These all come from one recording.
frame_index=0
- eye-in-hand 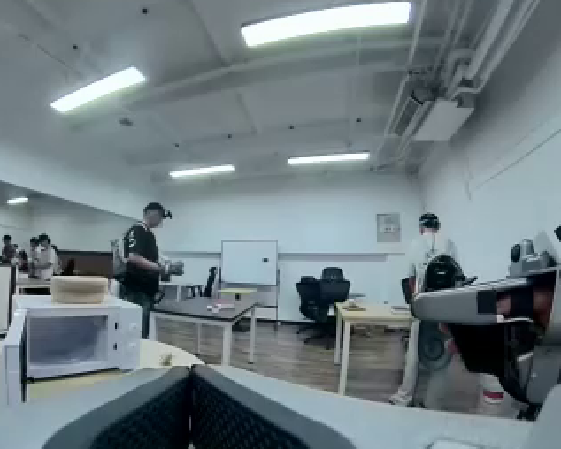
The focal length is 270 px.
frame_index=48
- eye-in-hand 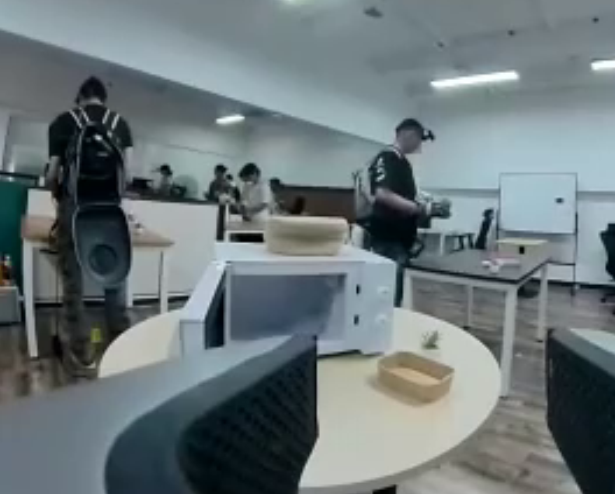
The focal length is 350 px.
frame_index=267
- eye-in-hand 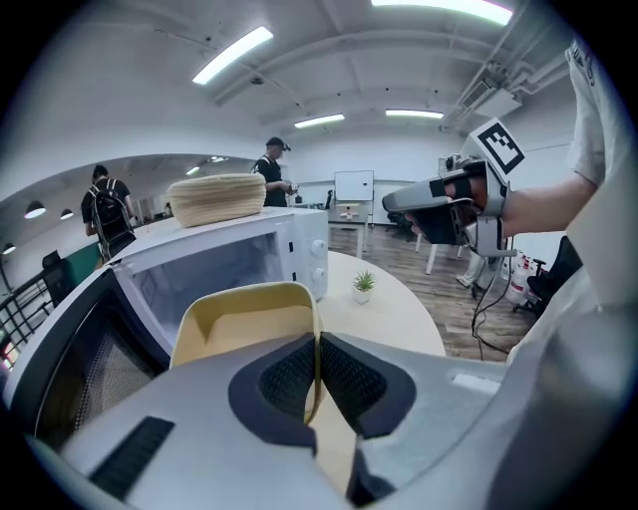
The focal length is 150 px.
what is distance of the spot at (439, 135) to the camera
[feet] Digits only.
9.8
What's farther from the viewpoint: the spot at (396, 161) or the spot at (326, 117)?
spot at (396, 161)
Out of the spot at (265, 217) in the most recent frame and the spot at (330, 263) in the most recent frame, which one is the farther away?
spot at (330, 263) in the most recent frame
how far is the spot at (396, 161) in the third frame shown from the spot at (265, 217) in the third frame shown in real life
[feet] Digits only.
16.7
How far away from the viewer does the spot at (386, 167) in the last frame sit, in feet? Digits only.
13.0
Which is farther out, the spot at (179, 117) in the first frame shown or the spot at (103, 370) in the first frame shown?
spot at (179, 117) in the first frame shown
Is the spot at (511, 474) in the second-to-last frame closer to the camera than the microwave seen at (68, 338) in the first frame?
nope
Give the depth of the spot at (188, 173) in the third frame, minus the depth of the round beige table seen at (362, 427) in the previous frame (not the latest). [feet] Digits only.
8.5
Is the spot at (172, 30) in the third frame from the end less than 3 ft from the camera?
nope
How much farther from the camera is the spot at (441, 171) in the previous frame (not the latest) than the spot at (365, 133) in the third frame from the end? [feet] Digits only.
4.1
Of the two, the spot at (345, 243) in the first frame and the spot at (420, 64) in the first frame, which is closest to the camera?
spot at (420, 64) in the first frame
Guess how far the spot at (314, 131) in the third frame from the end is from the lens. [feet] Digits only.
15.3
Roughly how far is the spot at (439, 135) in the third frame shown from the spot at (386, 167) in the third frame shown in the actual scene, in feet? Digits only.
6.4
